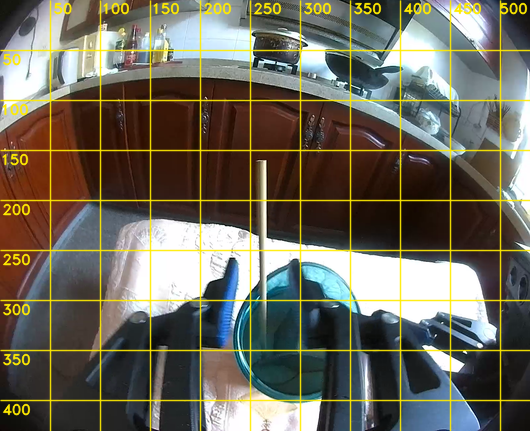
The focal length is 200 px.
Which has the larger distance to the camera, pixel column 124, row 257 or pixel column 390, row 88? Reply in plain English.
Pixel column 390, row 88.

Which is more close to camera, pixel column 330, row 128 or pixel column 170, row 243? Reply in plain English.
The closer one is pixel column 170, row 243.

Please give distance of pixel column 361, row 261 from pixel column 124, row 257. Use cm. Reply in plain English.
38.6 cm

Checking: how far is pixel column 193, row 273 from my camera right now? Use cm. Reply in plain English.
That's 26.1 cm.

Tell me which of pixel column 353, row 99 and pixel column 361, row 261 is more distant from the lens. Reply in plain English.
Pixel column 353, row 99 is further away.

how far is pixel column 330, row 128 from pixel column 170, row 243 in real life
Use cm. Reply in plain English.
Around 67.8 cm.

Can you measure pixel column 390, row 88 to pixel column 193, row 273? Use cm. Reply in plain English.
About 148.4 cm.

